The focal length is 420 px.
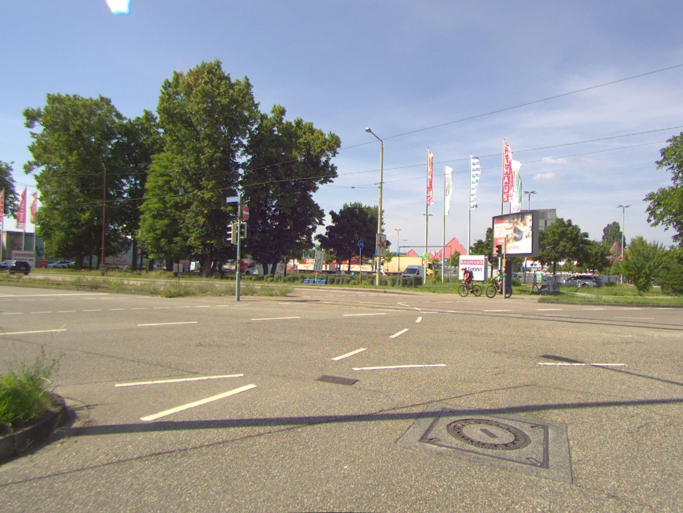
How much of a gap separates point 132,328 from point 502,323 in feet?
29.5

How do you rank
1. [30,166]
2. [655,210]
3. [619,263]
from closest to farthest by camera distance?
[655,210] → [619,263] → [30,166]

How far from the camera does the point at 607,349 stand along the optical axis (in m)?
7.79

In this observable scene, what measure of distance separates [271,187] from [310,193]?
654cm

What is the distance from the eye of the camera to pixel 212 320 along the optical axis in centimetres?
1073

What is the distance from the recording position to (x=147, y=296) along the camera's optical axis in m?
17.1

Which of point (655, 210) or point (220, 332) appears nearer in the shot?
point (220, 332)

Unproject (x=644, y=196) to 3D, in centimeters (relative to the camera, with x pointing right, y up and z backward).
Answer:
(2331, 442, -3265)

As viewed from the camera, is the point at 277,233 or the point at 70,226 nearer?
the point at 277,233

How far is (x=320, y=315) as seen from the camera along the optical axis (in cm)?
1220

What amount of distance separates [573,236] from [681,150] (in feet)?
51.2

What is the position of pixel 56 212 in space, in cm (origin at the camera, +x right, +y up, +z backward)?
(-3761, 555, -5495)

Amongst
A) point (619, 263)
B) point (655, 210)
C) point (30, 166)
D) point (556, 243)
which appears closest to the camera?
point (655, 210)

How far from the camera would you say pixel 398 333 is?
29.9ft

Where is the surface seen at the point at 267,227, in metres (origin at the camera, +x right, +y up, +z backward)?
(-8.31, 3.06, -46.63)

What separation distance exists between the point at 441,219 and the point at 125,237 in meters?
42.8

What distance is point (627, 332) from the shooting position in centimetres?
1004

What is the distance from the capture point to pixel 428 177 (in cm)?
3711

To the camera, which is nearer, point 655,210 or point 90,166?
point 655,210

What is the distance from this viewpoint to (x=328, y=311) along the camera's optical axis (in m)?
12.9

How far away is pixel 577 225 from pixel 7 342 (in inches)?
1938

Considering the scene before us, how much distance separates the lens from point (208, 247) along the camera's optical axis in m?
44.7

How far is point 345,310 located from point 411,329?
4107 mm
